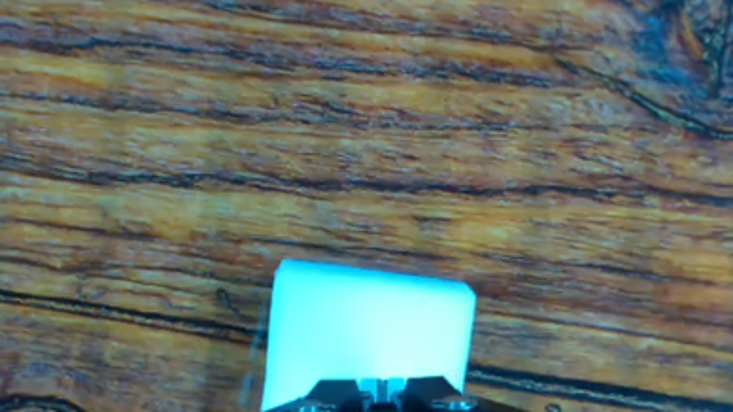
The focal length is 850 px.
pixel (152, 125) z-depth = 31.9cm
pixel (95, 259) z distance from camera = 32.1cm
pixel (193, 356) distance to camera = 32.3cm
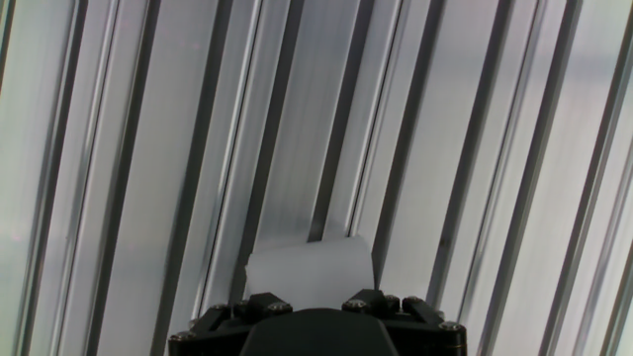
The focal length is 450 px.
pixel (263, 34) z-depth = 26.0cm
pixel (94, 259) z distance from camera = 26.9cm
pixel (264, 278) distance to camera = 23.1cm
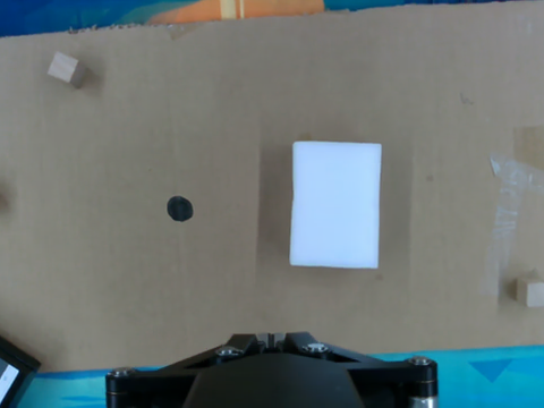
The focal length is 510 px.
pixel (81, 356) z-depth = 44.1cm
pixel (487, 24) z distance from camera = 43.9cm
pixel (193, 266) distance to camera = 44.0cm
